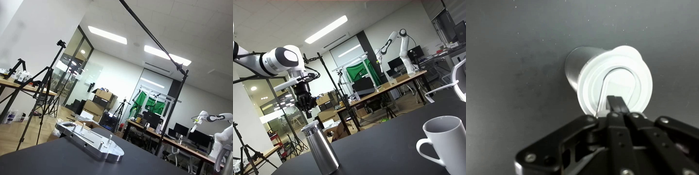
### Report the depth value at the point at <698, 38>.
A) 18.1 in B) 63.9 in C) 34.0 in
A) 18.1 in

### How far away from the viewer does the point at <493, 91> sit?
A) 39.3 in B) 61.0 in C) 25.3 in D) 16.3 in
D) 16.3 in

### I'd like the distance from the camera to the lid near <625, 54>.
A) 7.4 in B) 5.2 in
A) 7.4 in

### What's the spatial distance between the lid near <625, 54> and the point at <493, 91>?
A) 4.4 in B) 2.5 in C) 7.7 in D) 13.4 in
D) 13.4 in

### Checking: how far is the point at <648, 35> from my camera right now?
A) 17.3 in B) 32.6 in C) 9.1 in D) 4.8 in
A) 17.3 in

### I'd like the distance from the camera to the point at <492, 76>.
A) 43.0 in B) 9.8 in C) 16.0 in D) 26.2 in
C) 16.0 in

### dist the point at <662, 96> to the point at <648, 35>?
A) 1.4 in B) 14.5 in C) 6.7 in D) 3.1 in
C) 6.7 in

